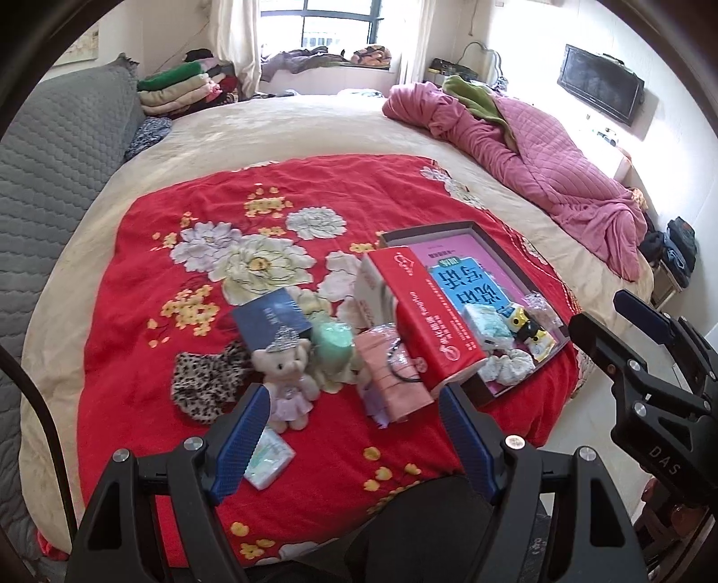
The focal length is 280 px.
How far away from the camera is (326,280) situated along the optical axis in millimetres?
407

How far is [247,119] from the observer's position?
0.962 meters

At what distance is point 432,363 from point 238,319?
8.38 inches

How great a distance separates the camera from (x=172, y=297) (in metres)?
0.361

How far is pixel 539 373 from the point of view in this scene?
33.8 centimetres

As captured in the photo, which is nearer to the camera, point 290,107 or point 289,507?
point 289,507

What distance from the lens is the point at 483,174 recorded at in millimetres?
787

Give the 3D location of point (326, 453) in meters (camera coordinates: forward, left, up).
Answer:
(0.269, 0.033, -0.151)

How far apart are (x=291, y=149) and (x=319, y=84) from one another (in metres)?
2.279

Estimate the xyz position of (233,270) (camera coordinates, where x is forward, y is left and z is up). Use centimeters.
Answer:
(40.6, 19.7, 6.9)

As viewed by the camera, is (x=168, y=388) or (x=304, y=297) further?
(x=304, y=297)

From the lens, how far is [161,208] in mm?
467

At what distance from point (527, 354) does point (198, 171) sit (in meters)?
0.874

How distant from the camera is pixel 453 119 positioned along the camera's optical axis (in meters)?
0.845

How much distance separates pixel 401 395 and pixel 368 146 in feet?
2.657

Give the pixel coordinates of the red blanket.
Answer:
(179,440)

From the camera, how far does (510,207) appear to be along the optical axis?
2.144 feet

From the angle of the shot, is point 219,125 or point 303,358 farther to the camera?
point 219,125
